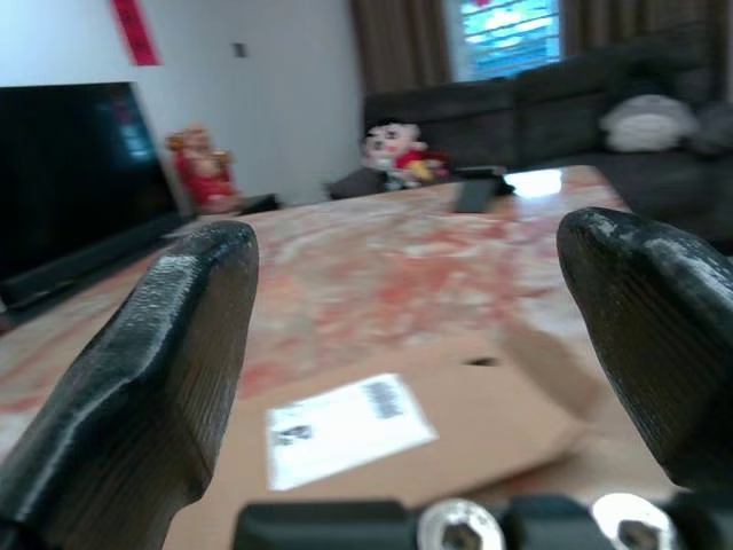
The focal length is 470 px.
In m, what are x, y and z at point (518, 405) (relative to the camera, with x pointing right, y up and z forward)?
(0.095, -0.087, 0.289)

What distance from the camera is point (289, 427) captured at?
0.315m

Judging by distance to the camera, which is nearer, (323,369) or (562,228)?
(562,228)

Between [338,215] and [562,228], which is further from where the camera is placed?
[338,215]

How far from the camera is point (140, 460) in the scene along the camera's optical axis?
60 mm

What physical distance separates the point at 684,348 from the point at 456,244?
0.552 metres

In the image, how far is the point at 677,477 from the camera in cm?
7.0

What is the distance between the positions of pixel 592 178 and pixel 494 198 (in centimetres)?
16.9

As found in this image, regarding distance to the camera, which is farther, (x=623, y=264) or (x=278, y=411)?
(x=278, y=411)

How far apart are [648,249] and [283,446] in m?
0.275

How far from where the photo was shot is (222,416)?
7.6 cm

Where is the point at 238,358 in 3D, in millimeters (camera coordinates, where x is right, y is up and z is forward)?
(-23, -17, 85)

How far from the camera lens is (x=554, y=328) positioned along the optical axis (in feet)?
1.236

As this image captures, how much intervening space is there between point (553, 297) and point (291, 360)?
247 mm

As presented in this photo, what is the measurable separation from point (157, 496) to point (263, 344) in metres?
0.407

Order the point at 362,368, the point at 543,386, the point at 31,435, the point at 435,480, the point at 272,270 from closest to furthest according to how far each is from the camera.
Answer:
the point at 31,435 < the point at 435,480 < the point at 543,386 < the point at 362,368 < the point at 272,270

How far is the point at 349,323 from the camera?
0.464m

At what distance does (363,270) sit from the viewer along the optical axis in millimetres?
592

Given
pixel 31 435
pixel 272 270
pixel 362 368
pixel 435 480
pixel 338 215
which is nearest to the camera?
pixel 31 435

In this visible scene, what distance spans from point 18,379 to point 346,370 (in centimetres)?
40.5

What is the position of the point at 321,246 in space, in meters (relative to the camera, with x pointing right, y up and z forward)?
(-0.072, 0.032, 0.741)

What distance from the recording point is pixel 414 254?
1.984 feet

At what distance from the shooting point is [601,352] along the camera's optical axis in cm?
8.7
